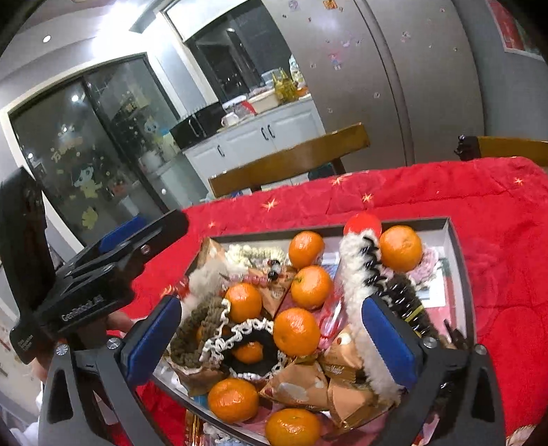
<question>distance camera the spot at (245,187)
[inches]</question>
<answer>approximately 26.5 inches</answer>
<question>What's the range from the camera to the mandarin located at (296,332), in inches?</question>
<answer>approximately 5.2 inches</answer>
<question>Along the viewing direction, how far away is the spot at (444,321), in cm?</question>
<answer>approximately 12.1 centimetres</answer>
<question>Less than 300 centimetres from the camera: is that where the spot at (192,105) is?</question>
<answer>yes</answer>
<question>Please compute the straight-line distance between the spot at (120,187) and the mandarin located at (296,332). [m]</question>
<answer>approximately 1.824 metres</answer>
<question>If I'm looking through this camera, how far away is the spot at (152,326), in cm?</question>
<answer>approximately 7.5 centimetres</answer>
